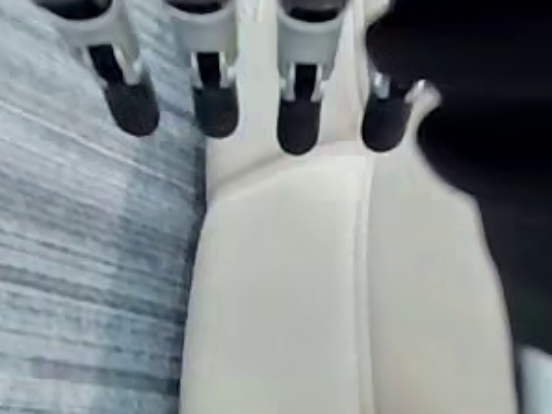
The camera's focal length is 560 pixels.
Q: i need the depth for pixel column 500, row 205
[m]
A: Maybe 0.061 m.
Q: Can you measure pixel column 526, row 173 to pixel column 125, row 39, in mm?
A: That's roughly 114 mm.
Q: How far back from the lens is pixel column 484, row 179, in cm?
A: 6.1 cm.
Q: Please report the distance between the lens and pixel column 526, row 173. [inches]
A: Looks like 2.2 in.
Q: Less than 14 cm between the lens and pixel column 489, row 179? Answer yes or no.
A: Yes
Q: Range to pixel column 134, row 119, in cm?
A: About 16.6 cm.
